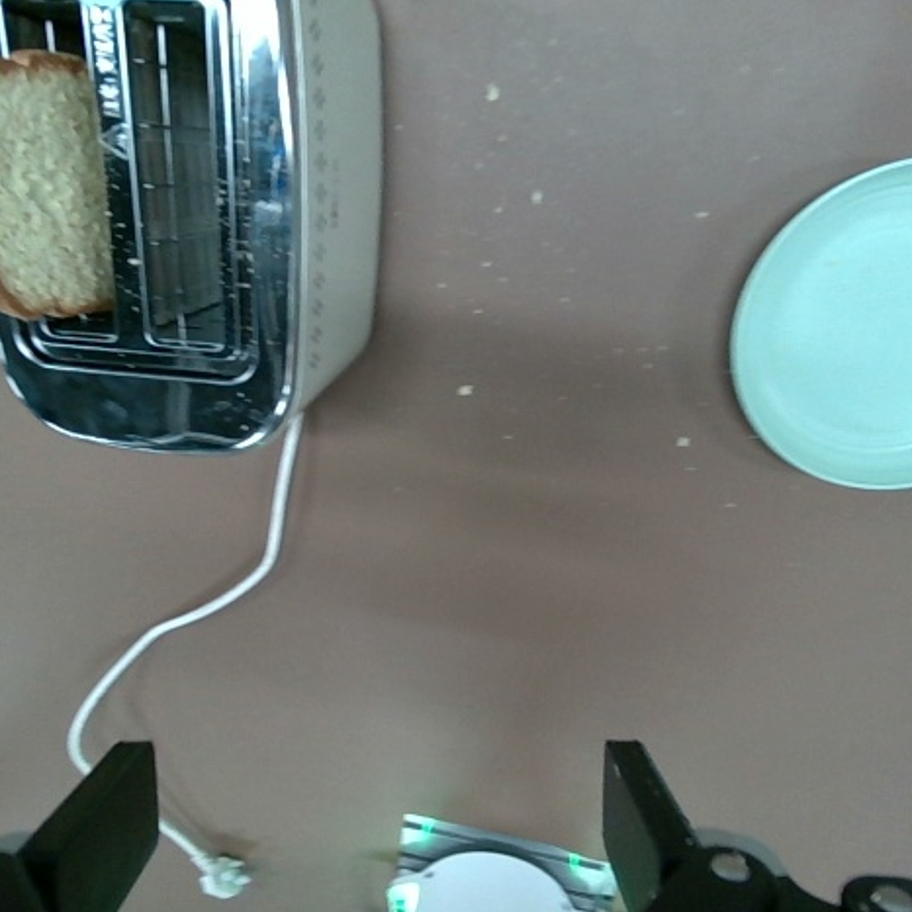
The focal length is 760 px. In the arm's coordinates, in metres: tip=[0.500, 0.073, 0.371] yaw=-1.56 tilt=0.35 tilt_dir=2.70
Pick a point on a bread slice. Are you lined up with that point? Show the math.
Bread slice: at (14, 124)
Where the gripper would land: (502, 342)
Error right in the image ≈ -0.182 m
Error up in the image ≈ 0.134 m
Image right, in the arm's axes = (cos(yaw), sin(yaw)) = (cos(-1.56), sin(-1.56)) = (0.011, -1.000)
Image up, in the arm's axes = (-sin(yaw), cos(yaw)) = (1.000, 0.011)
Move = error right · image right + error up · image up = -0.182 · (0.011, -1.000) + 0.134 · (1.000, 0.011) = (0.132, 0.183) m
New position = tip + move = (0.500, 0.073) + (0.132, 0.183) = (0.632, 0.256) m
Length of the move = √(0.132² + 0.183²) = 0.226 m
Lined up (within 0.02 m)? 0.226 ≥ 0.02, so no
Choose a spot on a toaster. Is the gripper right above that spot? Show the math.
Toaster: at (239, 98)
Where the gripper would land: (502, 342)
Error right in the image ≈ -0.095 m
Error up in the image ≈ 0.142 m
Image right, in the arm's axes = (cos(yaw), sin(yaw)) = (cos(-1.56), sin(-1.56)) = (0.011, -1.000)
Image up, in the arm's axes = (-sin(yaw), cos(yaw)) = (1.000, 0.011)
Move = error right · image right + error up · image up = -0.095 · (0.011, -1.000) + 0.142 · (1.000, 0.011) = (0.141, 0.097) m
New position = tip + move = (0.500, 0.073) + (0.141, 0.097) = (0.641, 0.170) m
Length of the move = √(0.141² + 0.097²) = 0.171 m
Lined up (within 0.02 m)? 0.171 ≥ 0.02, so no
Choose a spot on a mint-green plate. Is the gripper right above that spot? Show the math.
Mint-green plate: at (891, 343)
Where the gripper would land: (502, 342)
Error right in the image ≈ 0.241 m
Error up in the image ≈ 0.005 m
Image right, in the arm's axes = (cos(yaw), sin(yaw)) = (cos(-1.56), sin(-1.56)) = (0.011, -1.000)
Image up, in the arm's axes = (-sin(yaw), cos(yaw)) = (1.000, 0.011)
Move = error right · image right + error up · image up = 0.241 · (0.011, -1.000) + 0.005 · (1.000, 0.011) = (0.008, -0.241) m
New position = tip + move = (0.500, 0.073) + (0.008, -0.241) = (0.508, -0.168) m
Length of the move = √(0.008² + (-0.241)²) = 0.241 m
Lined up (within 0.02 m)? 0.241 ≥ 0.02, so no
